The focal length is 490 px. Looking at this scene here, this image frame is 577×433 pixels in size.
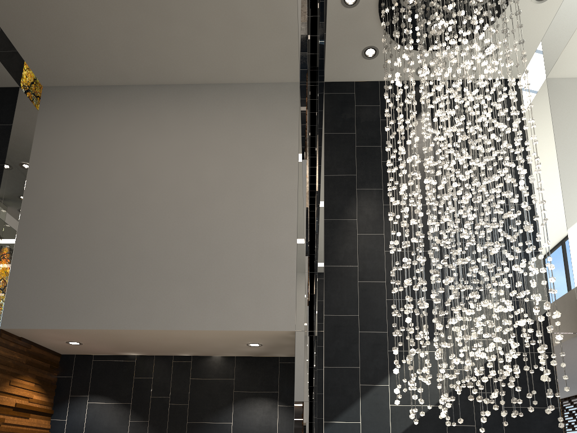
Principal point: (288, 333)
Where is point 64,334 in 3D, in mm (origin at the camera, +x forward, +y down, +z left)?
(5467, 15, 2520)

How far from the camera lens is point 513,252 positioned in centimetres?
523

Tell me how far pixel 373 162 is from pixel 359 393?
2665mm

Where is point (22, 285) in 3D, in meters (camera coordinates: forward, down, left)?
(5.39, -0.54, 2.95)

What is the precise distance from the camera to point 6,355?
535 centimetres

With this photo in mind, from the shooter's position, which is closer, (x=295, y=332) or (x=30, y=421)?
(x=295, y=332)

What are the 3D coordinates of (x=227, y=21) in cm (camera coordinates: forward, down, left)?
(512, -328, 64)

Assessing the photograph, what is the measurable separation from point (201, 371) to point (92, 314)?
1.64 meters

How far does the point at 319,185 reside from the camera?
5.54 metres

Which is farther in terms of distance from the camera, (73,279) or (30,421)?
(30,421)

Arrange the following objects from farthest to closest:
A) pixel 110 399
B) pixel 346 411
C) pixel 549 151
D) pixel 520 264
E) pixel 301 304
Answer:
1. pixel 110 399
2. pixel 549 151
3. pixel 301 304
4. pixel 346 411
5. pixel 520 264

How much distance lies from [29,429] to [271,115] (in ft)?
15.5

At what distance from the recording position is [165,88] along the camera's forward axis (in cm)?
598

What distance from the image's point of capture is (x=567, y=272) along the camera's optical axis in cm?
515

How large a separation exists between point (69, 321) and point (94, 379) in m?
1.38

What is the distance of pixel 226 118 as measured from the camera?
583cm

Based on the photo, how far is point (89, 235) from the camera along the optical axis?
5.51 metres

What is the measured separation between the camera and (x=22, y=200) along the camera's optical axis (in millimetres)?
5667

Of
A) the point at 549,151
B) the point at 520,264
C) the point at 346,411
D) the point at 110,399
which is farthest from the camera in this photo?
the point at 110,399

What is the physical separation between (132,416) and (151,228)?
242 centimetres

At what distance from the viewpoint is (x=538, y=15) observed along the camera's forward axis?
4978 mm

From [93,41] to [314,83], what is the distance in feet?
8.36

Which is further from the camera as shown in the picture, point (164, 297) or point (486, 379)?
point (164, 297)
